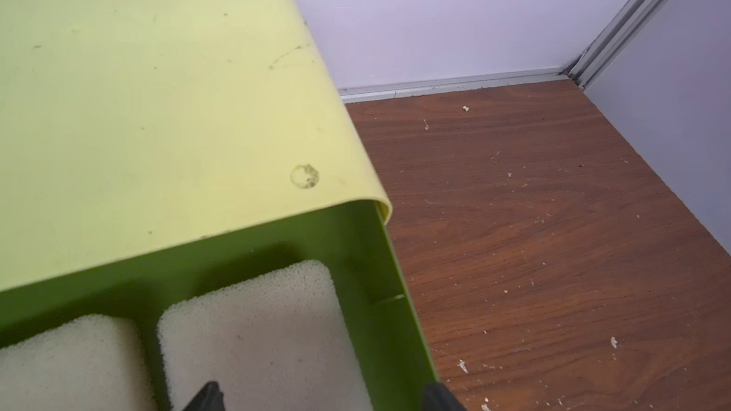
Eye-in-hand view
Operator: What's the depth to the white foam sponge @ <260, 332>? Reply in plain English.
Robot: The camera is 11.9 centimeters from the white foam sponge @ <260, 332>.
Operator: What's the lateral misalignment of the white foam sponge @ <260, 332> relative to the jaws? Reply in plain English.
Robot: Just about 2.3 centimeters left.
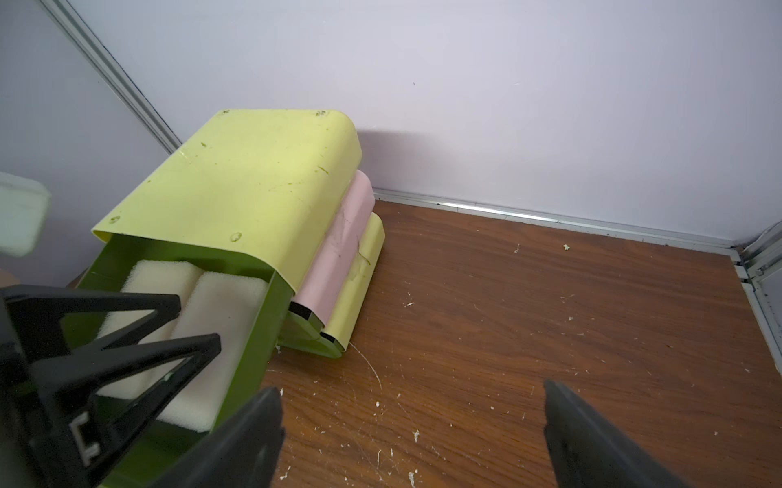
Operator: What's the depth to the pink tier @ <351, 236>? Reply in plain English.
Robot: The camera is 36.4 centimeters from the pink tier @ <351, 236>.
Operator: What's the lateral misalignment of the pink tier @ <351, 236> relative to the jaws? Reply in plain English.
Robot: Just about 7.1 centimeters left.
